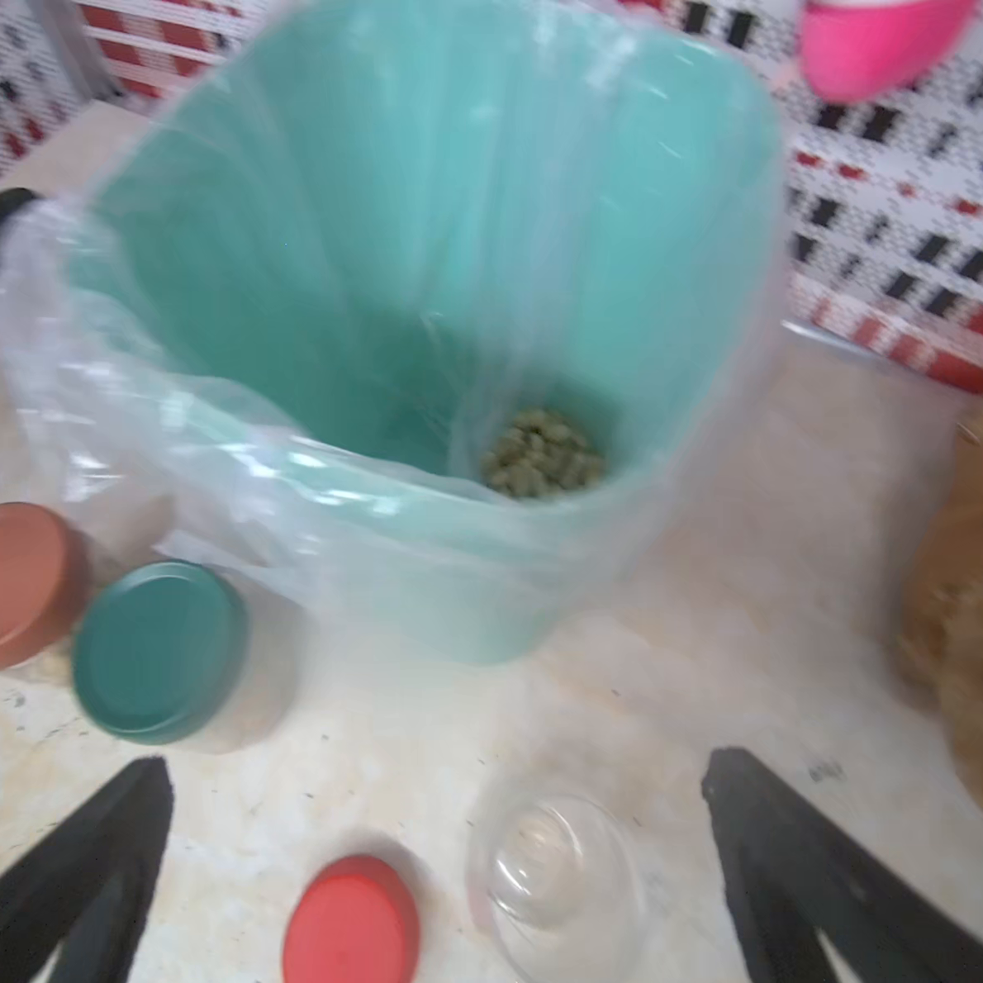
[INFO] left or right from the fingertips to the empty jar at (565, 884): right
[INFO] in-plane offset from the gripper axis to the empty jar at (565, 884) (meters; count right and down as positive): 0.07, 0.24
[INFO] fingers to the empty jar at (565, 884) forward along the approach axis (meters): 0.12
